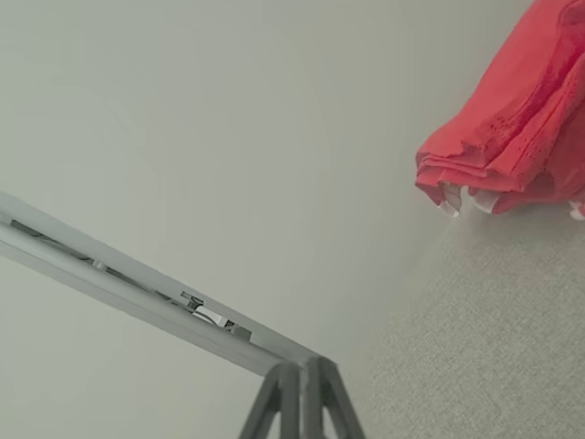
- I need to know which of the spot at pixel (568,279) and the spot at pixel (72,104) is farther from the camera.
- The spot at pixel (72,104)
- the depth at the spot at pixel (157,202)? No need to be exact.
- Roughly 73 cm
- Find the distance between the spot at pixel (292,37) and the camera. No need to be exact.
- Roughly 68 cm
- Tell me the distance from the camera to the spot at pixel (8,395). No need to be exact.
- Roughly 78 cm
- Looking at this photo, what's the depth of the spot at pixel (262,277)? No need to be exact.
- Roughly 76 cm
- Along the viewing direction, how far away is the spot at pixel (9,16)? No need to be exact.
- Roughly 66 cm
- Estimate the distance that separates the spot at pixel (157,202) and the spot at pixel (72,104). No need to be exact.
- Roughly 15 cm
